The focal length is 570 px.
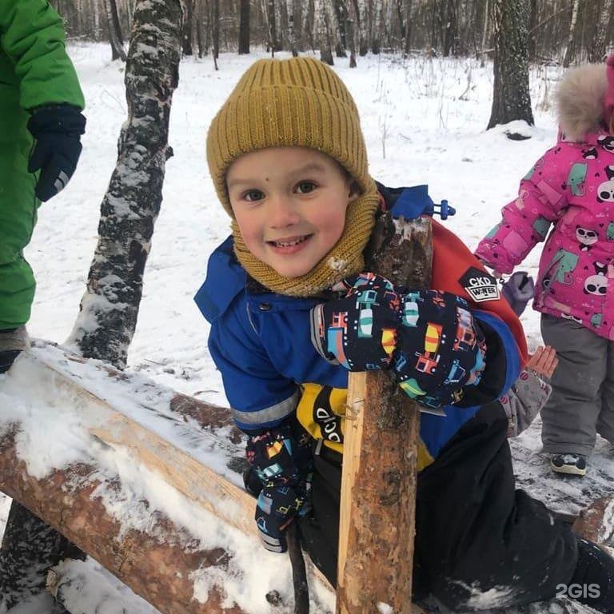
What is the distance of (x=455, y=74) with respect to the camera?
1523 centimetres

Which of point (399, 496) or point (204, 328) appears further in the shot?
point (204, 328)

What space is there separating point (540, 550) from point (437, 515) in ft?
0.84

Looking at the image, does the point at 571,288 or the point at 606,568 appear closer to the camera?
the point at 606,568

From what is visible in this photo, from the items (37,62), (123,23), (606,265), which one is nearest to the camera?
(37,62)

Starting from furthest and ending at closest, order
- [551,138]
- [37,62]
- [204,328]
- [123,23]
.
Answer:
[123,23] > [551,138] > [204,328] > [37,62]

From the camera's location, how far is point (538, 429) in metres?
3.02

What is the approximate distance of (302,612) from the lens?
1.31m

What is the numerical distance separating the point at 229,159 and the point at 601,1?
17911mm

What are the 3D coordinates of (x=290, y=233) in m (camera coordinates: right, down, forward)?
(-0.04, -0.16, 1.21)

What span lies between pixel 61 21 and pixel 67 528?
1844 millimetres

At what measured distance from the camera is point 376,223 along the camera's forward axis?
1.16 meters

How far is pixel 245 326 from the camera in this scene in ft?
4.79

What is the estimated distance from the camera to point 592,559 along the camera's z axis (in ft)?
4.81

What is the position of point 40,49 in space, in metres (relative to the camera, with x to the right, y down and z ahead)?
(-0.96, -0.93, 2.05)

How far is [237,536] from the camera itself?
1551 mm

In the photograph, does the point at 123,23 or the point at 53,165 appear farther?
the point at 123,23

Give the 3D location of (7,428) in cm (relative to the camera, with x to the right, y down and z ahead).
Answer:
(-105, 42, 198)

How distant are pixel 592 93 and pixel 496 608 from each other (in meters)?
2.05

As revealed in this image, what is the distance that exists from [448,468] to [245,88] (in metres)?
1.03

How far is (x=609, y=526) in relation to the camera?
79.5 inches

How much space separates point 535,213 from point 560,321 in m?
0.52

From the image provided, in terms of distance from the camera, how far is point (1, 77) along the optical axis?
215cm
